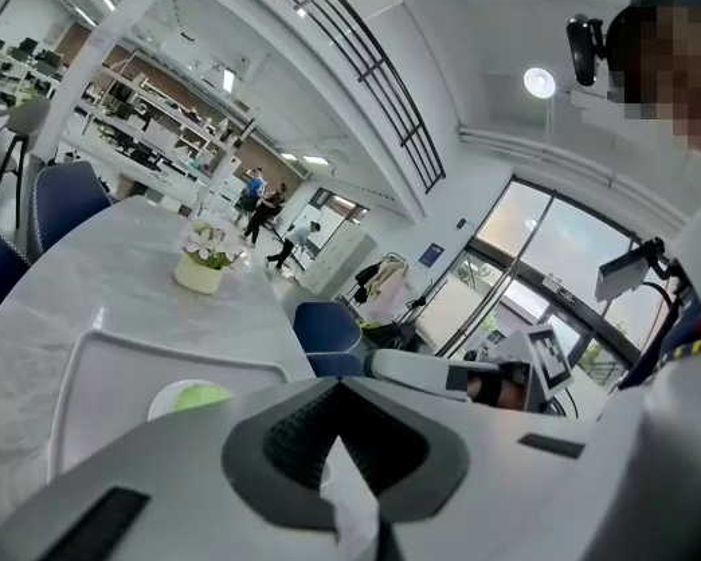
The spot at [206, 293] sits 0.48 m from the camera.
Straight-line distance, the spot at [486, 314] to the dish near [167, 405]: 3.20 m.
Of the pair the spot at [426, 259] and the dish near [167, 405], the one farther out is the spot at [426, 259].
